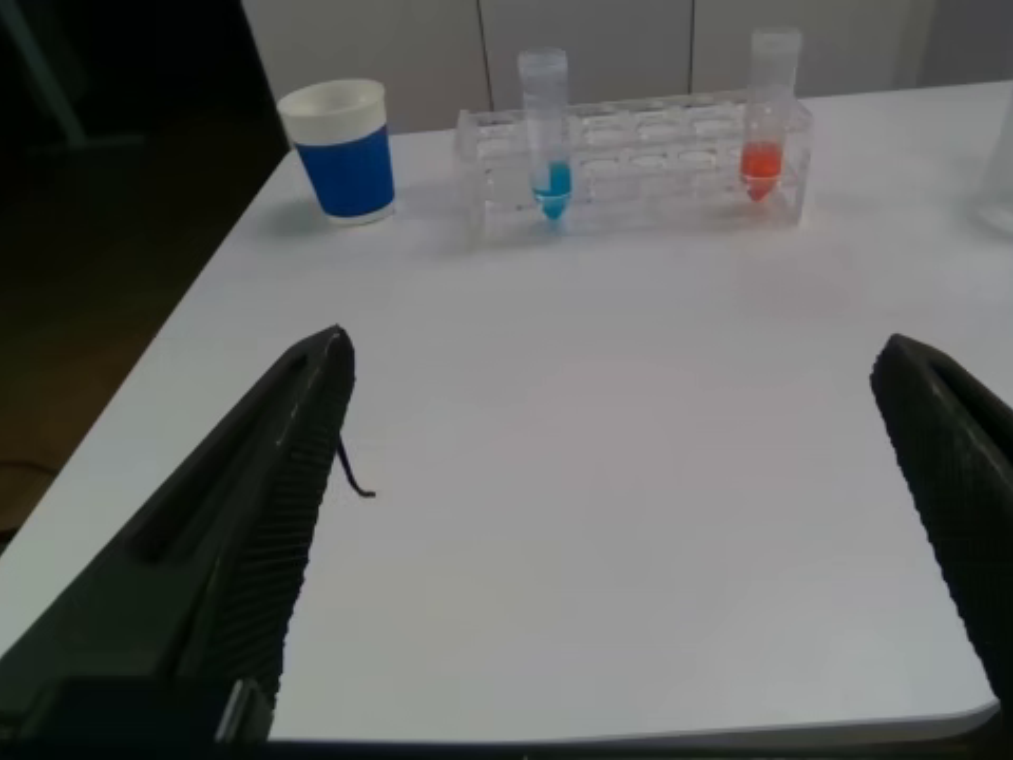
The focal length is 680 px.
Prompt: Which way would you flick the blue-banded paper cup, left or right from the camera's view, to widen its gap to the blue test tube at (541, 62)?
(A) left
(B) right
Response: (A)

Prompt: If someone who confuses left with right were asked to point at the object on the left here, which would they point at, the blue-banded paper cup or the blue test tube?
(A) the blue-banded paper cup
(B) the blue test tube
Response: (B)

